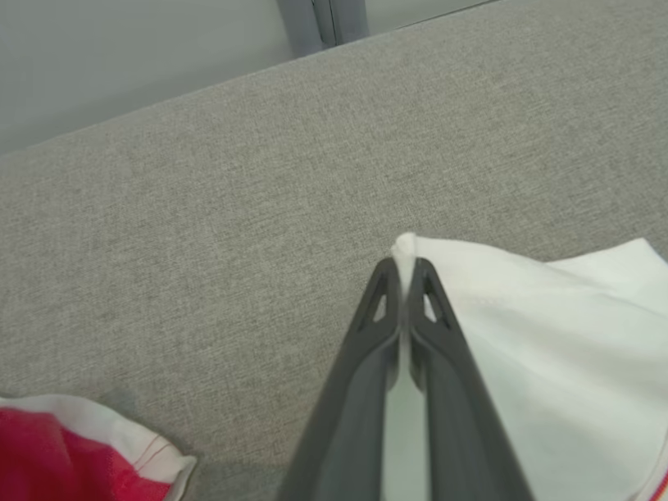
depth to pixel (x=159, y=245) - 19.3 cm
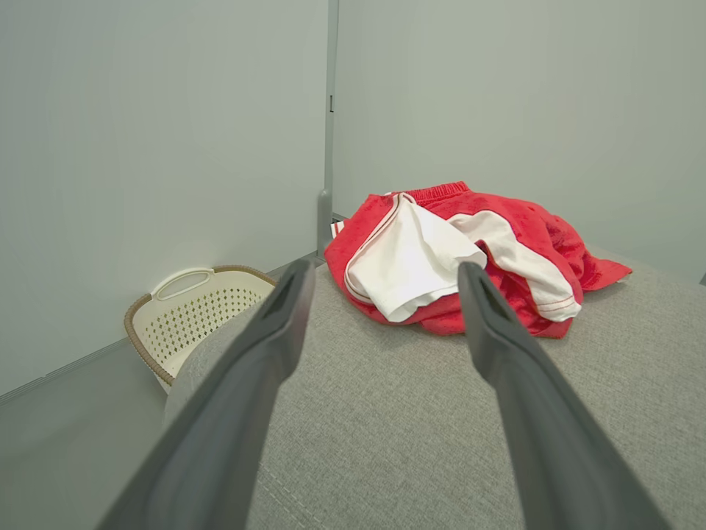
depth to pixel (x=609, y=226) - 73.0 cm
